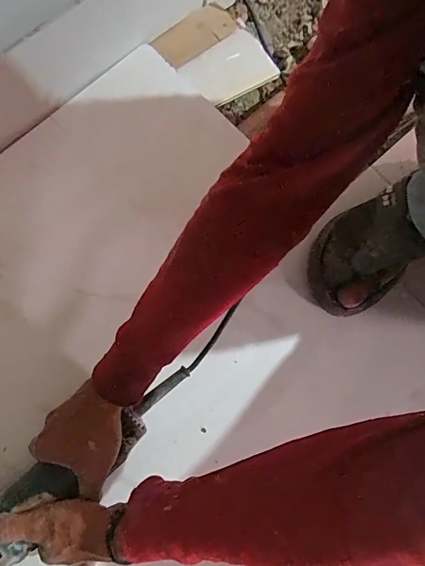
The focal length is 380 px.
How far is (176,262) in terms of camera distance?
0.329 metres

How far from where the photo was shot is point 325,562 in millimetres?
235

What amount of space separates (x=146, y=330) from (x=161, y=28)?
0.469 metres

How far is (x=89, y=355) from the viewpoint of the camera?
18.38 inches

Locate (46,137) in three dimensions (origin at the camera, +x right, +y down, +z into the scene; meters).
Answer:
(-0.244, -0.207, 0.511)

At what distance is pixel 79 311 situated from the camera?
0.469 metres

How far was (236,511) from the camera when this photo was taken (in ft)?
0.925

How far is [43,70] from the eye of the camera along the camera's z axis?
458 mm

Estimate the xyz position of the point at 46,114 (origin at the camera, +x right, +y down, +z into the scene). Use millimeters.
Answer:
(-242, -236, 506)

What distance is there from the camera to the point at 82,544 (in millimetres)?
325

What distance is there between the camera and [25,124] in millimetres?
491

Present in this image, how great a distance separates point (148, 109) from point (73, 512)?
0.532 meters

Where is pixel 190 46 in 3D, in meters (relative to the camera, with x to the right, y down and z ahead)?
(-0.045, -0.357, 0.577)

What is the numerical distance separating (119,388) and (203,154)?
1.489ft

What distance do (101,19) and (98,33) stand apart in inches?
0.64

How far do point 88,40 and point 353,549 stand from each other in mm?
584

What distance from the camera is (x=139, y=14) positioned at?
50.9cm

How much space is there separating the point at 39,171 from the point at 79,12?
0.206 metres
